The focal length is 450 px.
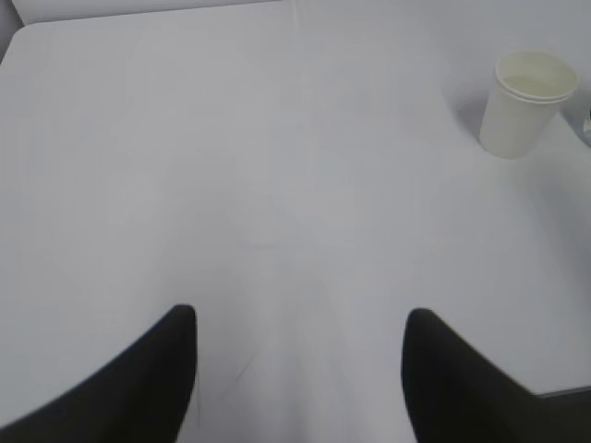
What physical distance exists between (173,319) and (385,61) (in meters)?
0.521

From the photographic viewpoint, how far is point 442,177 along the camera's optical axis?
1.466 ft

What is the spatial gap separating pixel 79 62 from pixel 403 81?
1.312ft

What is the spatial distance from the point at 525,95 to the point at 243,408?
34.3cm

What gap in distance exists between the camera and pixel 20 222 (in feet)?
1.390

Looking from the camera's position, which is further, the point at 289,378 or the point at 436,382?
the point at 289,378

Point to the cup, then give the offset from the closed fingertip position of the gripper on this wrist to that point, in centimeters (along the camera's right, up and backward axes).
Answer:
[527,103], offset (20.1, 12.2, -28.1)

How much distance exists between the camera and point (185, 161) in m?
0.467

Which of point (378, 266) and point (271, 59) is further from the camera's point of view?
point (271, 59)

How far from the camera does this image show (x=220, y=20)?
2.055 feet

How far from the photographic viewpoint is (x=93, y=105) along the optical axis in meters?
0.522

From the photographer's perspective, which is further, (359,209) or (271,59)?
(271,59)

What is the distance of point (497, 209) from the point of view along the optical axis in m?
0.422

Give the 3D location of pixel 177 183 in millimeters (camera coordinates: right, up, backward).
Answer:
(-116, 23, -450)

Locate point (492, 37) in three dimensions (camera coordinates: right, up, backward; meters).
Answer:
(0.253, 0.217, -0.589)

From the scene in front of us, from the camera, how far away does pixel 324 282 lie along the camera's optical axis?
14.91 inches

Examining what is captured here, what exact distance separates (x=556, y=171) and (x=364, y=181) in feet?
0.615

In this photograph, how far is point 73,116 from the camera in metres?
0.512
